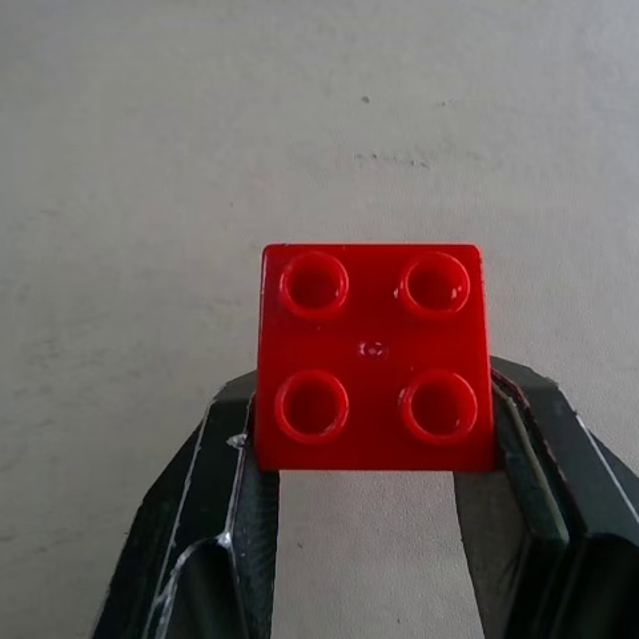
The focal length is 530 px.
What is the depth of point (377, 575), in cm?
8.4
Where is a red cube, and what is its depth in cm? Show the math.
Location: (374, 376)
Edge pixels: (258, 358), (487, 358)
Size in pixels = 487 - 258 = 229 px
Real size ~ 3.1 cm
Depth = focal length * real size / size in pixels = 530 * 3.1 / 229 = 7.2 cm
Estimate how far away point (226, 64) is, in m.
0.152
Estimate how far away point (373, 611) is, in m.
0.084
